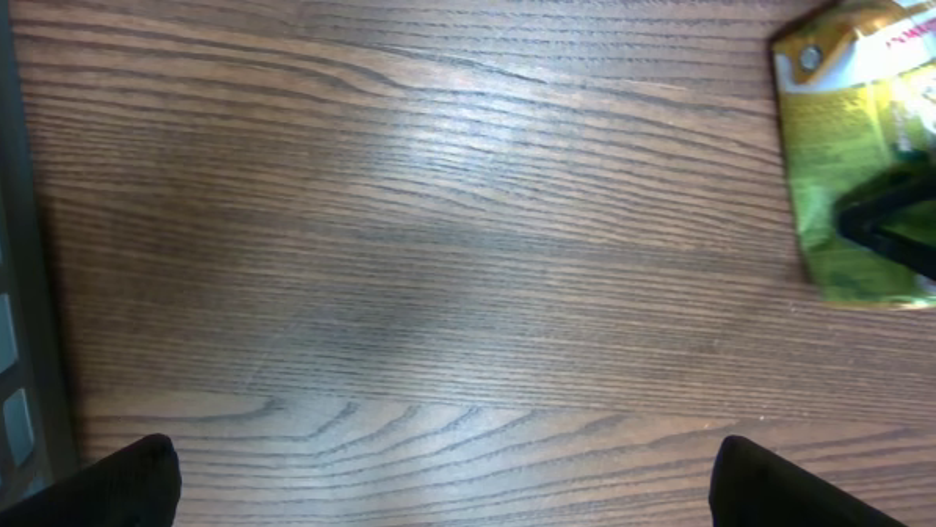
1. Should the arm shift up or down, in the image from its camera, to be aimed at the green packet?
up
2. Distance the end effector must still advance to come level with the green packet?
6.2 in
